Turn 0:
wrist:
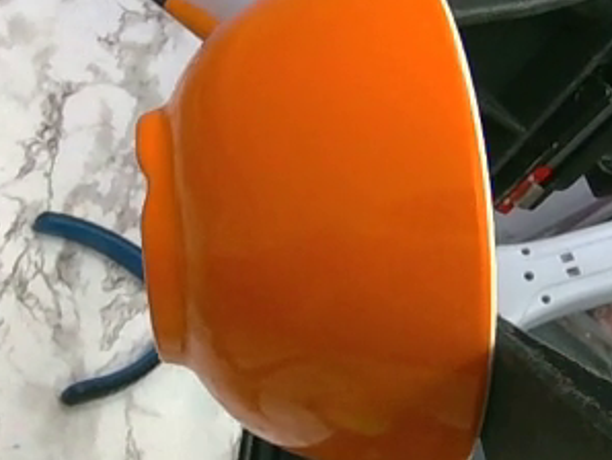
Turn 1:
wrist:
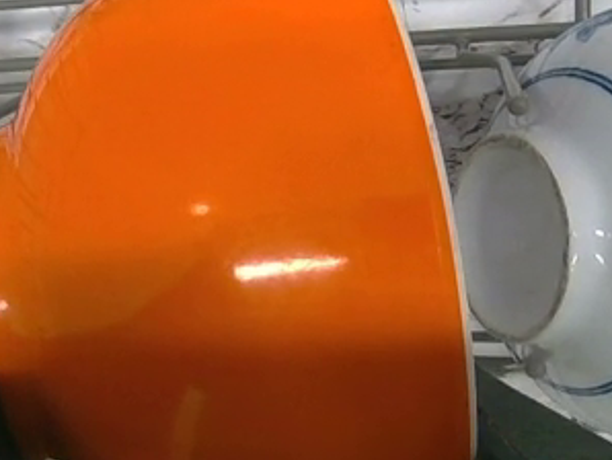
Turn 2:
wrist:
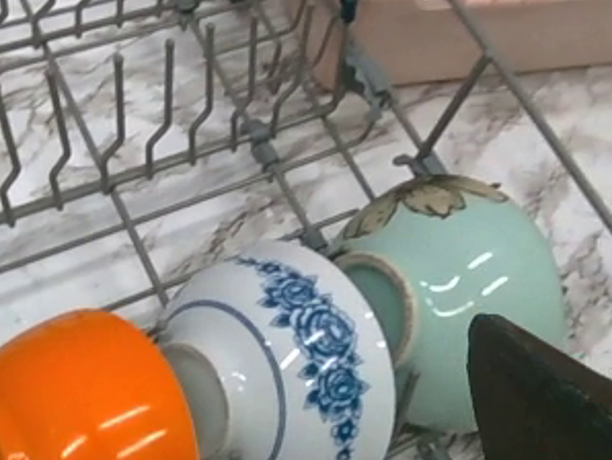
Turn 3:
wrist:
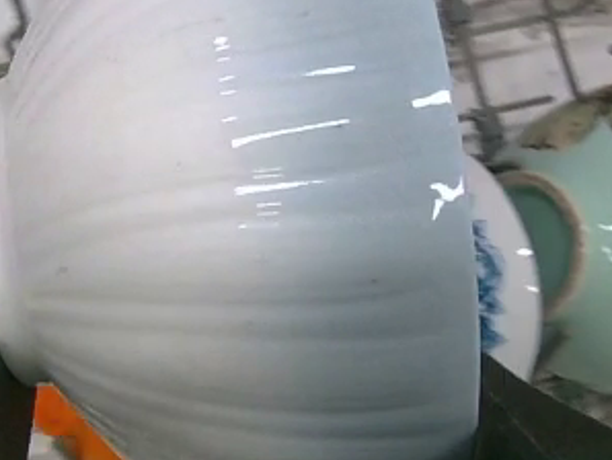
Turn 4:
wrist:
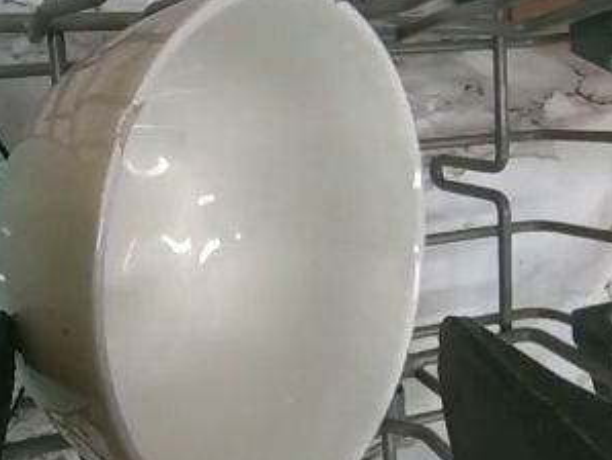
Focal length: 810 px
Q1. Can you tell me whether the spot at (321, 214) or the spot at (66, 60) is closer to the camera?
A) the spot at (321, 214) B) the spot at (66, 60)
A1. A) the spot at (321, 214)

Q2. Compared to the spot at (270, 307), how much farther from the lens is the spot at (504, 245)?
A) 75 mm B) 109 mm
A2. B) 109 mm

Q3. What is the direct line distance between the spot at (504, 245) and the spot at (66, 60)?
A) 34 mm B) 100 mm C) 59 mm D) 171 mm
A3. D) 171 mm

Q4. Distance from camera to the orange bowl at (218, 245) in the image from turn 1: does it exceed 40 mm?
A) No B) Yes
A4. B) Yes

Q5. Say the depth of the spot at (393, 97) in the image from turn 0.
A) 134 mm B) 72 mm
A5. A) 134 mm

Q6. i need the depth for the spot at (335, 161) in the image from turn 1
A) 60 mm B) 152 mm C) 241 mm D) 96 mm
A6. D) 96 mm

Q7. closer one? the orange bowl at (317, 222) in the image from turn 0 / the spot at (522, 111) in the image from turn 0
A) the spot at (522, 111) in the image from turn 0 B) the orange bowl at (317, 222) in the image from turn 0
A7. B) the orange bowl at (317, 222) in the image from turn 0

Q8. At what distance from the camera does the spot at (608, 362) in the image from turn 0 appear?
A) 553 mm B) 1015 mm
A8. B) 1015 mm

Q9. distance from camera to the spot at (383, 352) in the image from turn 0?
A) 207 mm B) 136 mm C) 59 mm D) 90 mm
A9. B) 136 mm

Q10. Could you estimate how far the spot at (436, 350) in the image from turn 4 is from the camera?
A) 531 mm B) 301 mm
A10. B) 301 mm

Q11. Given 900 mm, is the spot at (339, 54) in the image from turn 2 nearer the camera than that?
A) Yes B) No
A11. A) Yes

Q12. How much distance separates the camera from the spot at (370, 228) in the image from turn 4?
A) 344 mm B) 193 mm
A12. B) 193 mm

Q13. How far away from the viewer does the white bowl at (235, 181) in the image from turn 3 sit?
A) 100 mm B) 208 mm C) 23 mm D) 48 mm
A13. A) 100 mm

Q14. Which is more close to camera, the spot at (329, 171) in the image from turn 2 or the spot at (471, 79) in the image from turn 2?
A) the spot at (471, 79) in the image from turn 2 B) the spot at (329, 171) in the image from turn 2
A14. A) the spot at (471, 79) in the image from turn 2

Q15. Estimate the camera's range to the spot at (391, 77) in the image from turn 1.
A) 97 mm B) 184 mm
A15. A) 97 mm

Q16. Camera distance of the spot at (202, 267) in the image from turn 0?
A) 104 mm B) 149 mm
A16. B) 149 mm

